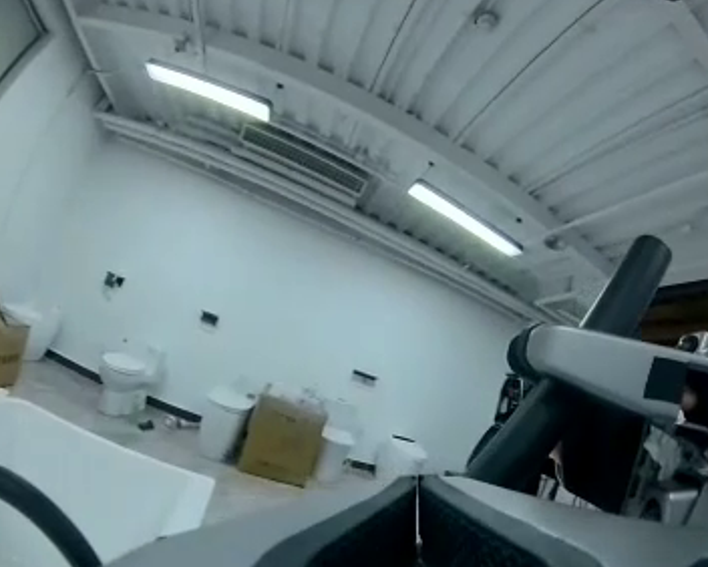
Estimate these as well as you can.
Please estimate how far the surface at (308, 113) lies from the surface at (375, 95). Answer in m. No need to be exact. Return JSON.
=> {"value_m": 0.72}
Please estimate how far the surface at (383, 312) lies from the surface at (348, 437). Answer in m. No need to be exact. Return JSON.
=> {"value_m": 1.47}
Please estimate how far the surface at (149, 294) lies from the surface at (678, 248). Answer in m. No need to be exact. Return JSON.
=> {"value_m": 5.12}
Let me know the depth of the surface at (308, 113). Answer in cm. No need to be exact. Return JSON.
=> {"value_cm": 258}
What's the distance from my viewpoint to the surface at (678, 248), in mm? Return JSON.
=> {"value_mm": 1764}
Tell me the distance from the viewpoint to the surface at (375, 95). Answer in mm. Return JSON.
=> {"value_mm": 2112}
